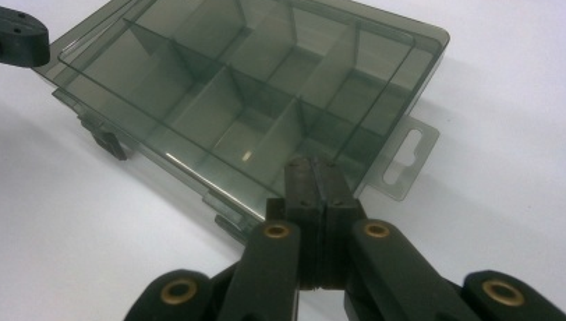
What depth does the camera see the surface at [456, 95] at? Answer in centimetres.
Maybe 19.0 centimetres.
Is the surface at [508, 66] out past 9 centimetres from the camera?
yes
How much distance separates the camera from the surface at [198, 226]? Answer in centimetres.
Close to 17.9 centimetres.
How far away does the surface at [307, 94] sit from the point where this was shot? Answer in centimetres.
The camera is 17.1 centimetres from the surface at [307, 94].
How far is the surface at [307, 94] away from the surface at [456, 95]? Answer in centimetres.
Around 9.8 centimetres.
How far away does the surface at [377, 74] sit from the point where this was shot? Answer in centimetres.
Somewhere near 19.8 centimetres.
